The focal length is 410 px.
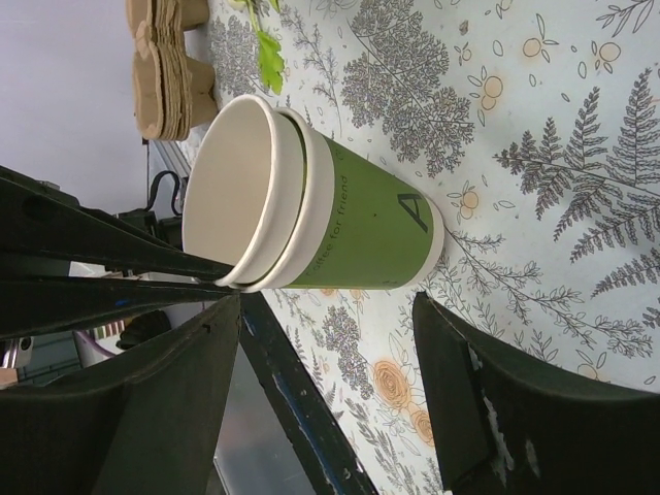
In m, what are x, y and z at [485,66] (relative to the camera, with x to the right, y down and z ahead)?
(0.080, -0.096, 0.208)

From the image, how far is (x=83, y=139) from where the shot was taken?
2.367 ft

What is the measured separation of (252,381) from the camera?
56.9cm

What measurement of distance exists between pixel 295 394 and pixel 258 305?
11.5 centimetres

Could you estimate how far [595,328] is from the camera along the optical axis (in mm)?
188

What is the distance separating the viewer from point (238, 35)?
41.1 cm

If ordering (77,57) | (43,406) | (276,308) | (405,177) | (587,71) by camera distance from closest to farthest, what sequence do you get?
1. (43,406)
2. (587,71)
3. (405,177)
4. (276,308)
5. (77,57)

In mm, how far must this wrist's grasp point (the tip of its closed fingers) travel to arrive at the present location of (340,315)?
213

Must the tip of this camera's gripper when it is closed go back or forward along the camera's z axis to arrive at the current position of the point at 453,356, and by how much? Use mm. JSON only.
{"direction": "back", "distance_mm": 47}

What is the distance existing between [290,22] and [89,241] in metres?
0.278

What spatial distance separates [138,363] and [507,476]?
0.075 meters

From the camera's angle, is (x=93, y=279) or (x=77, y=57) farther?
(x=77, y=57)

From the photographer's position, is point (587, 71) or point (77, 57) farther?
point (77, 57)

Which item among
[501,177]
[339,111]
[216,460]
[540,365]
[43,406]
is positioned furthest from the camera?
[216,460]

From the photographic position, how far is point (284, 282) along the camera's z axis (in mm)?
179

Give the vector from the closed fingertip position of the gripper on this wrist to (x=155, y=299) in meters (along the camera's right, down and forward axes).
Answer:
(-0.065, -0.001, 0.003)

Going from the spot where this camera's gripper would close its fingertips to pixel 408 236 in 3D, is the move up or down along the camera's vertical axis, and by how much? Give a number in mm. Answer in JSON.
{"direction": "up", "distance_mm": 27}

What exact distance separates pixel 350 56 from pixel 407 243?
15.3 centimetres

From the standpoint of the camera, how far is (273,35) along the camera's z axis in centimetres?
35.9

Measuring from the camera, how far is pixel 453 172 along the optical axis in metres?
0.236

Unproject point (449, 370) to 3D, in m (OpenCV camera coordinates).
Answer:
(0.031, 0.031, 0.107)

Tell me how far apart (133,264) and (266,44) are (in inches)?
11.56

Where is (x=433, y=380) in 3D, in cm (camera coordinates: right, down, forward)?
(3.1, 3.9, 12.3)

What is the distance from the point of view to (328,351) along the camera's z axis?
1.269ft

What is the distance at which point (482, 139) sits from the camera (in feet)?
0.712

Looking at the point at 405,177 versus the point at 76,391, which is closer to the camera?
the point at 76,391

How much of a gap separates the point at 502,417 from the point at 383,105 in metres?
0.234
